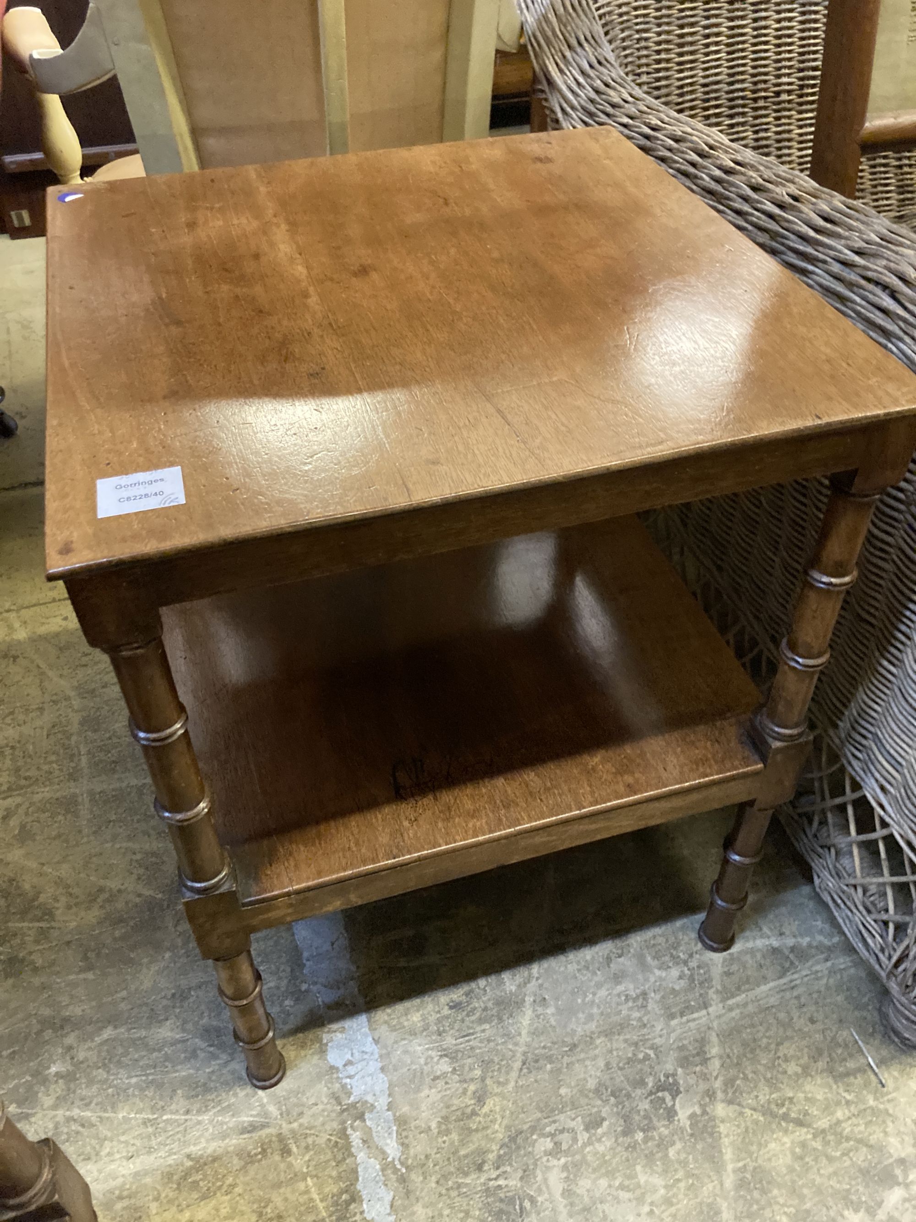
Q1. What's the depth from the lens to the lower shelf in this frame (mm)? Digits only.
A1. 1109

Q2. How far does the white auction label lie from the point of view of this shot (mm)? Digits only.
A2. 833

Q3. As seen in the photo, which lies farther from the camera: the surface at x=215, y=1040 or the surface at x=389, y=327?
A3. surface at x=215, y=1040

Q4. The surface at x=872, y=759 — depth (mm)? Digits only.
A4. 1137

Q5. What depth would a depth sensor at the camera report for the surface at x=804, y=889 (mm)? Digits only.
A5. 1282

